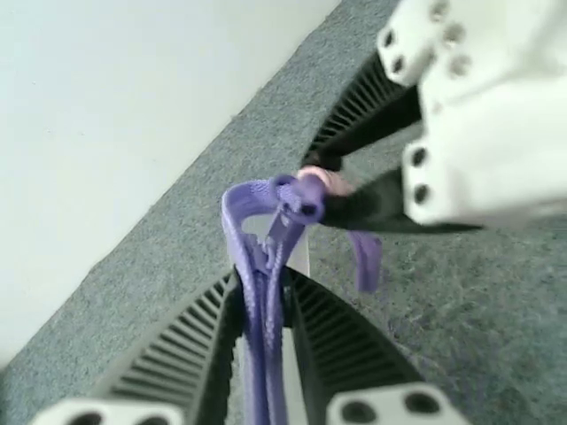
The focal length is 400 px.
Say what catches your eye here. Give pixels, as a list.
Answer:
- pouch (252,232)

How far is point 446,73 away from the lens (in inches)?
4.14

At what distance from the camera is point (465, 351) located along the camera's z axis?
0.265m

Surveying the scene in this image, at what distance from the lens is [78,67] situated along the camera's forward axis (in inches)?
16.38

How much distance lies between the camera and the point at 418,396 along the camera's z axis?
2.94 inches

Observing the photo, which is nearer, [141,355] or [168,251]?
[141,355]

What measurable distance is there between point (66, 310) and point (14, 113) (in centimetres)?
24.7

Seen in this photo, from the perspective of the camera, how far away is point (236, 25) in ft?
1.620

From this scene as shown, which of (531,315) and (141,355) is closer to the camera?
(141,355)

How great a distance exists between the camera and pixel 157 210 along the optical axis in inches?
20.62

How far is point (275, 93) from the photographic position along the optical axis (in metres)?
0.528

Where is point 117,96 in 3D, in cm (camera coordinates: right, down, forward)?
(-18.4, -13.1, 45.0)

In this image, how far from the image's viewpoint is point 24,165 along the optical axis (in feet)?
1.400

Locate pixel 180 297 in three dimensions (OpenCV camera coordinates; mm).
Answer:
(-107, 88, 421)

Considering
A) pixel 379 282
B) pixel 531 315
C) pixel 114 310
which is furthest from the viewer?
pixel 114 310

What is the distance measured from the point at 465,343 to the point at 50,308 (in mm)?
488

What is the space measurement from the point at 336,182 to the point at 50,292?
0.471 meters
